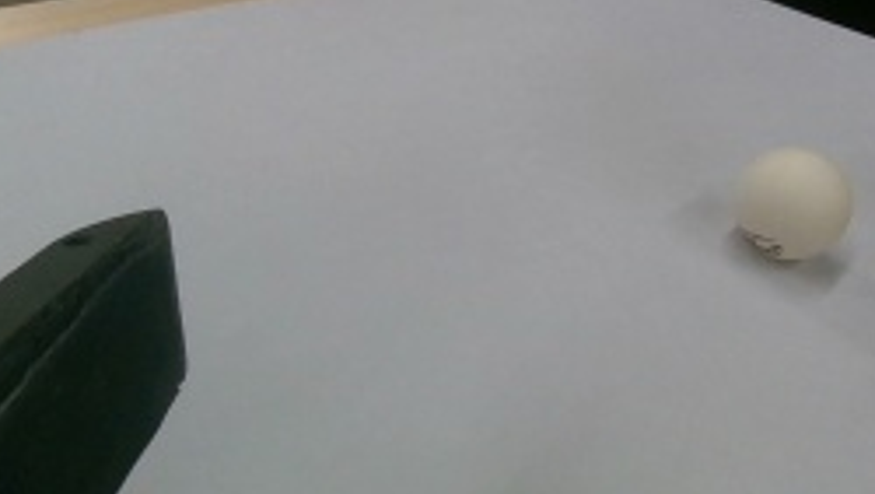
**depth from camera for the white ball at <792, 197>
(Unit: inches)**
approximately 10in

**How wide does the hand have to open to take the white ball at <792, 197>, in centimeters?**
approximately 4cm

